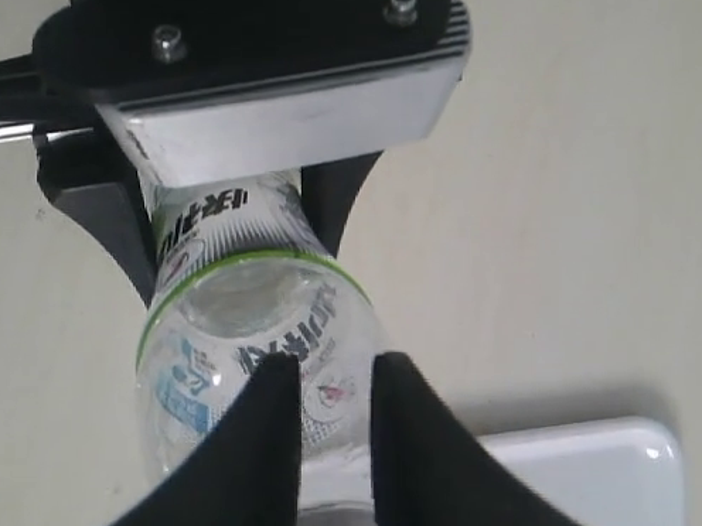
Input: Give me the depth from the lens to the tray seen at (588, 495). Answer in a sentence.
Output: It's 392 mm away.
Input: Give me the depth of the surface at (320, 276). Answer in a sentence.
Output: It's 168 mm away.
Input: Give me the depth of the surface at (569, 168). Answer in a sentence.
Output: It's 368 mm away.
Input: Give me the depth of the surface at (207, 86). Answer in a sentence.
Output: It's 127 mm away.
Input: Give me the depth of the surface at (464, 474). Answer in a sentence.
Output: It's 82 mm away.
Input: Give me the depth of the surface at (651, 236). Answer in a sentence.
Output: It's 386 mm away.
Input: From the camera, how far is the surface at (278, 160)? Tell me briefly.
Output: Maybe 146 mm.
